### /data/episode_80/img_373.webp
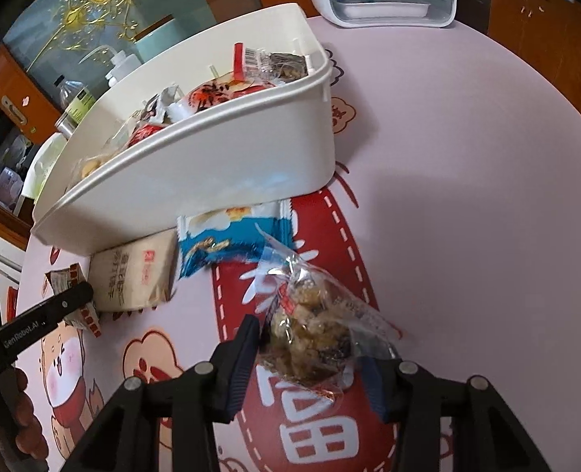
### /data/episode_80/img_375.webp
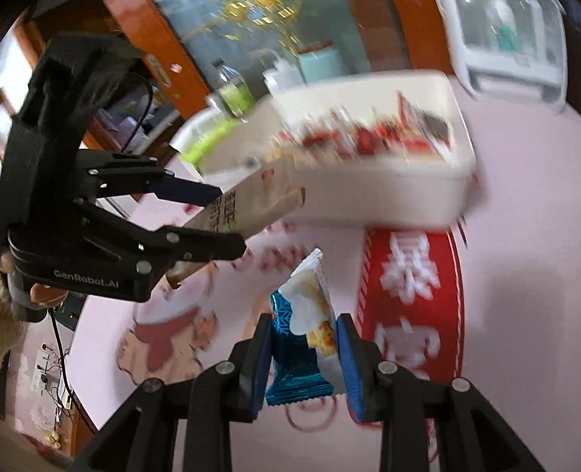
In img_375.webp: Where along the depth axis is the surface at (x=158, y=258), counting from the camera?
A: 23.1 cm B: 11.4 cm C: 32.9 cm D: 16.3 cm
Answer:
B
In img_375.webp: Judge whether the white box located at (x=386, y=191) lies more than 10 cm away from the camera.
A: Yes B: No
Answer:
A
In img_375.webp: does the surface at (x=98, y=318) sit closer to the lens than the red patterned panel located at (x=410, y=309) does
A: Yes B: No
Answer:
B
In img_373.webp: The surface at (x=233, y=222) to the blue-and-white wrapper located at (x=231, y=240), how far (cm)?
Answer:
1.4 cm
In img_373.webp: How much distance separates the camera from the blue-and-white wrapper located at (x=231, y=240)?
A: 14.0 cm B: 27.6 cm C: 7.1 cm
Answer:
A
